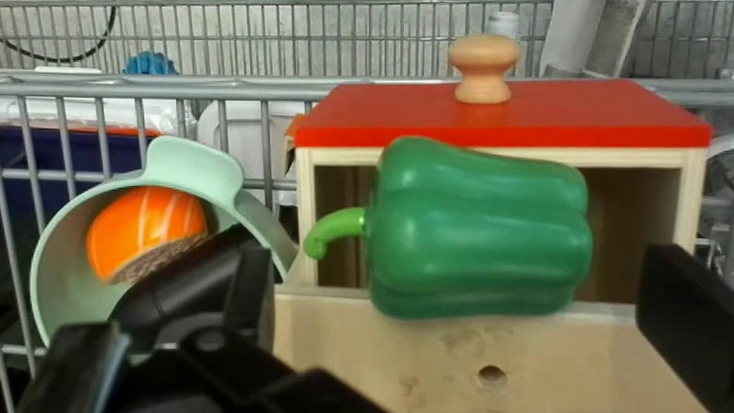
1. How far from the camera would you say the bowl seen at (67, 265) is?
~29.3 cm
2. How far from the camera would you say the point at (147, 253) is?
~27.7 cm
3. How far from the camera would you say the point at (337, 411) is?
~8.9 cm
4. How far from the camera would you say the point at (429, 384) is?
~20.2 cm
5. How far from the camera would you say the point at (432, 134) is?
~19.0 cm
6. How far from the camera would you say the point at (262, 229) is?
~25.8 cm
